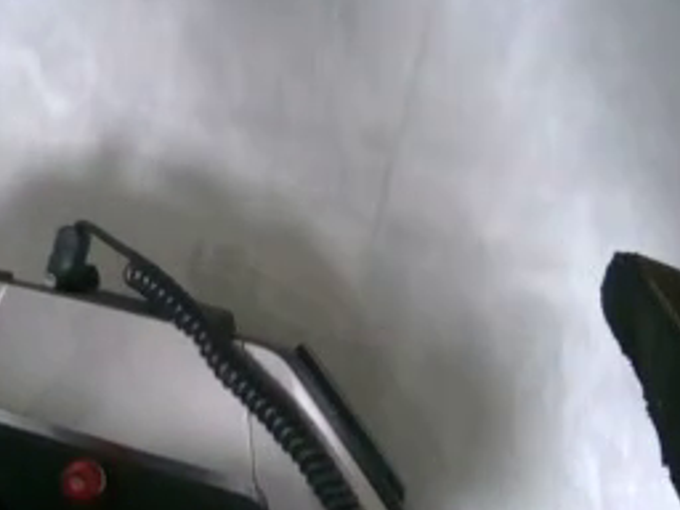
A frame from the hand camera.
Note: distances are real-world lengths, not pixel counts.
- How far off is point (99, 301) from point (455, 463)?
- Close to 37.1 cm.
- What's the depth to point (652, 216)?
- Somewhere near 77.2 cm.
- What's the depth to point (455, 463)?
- It's 78.8 cm away.
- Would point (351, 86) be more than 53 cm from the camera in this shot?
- yes
